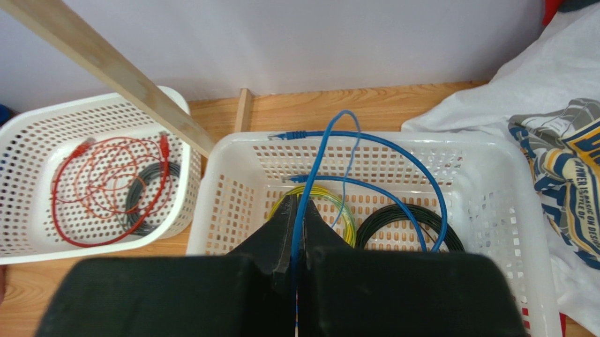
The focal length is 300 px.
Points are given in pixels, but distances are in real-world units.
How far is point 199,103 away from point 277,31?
0.224 meters

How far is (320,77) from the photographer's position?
1.508ft

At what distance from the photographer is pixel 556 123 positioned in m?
0.285

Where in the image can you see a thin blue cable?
[366, 136]

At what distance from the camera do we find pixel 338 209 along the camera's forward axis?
0.413 metres

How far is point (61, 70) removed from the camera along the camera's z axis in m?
0.469

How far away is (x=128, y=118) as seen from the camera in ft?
1.659

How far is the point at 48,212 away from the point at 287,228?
0.591 m

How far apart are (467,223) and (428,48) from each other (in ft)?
0.744

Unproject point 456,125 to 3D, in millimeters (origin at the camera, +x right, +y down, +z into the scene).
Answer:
(196, -51, 366)

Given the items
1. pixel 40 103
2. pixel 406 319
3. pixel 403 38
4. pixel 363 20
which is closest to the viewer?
pixel 406 319

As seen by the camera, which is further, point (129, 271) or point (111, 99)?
point (111, 99)

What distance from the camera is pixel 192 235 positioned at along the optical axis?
13.34 inches

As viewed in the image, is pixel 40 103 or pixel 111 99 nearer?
pixel 111 99

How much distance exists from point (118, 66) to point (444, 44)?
365 mm

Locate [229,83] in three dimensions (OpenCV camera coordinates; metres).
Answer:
(-0.107, -0.135, 0.487)

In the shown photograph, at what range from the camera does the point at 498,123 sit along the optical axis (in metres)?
0.325

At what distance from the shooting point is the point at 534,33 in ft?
1.157
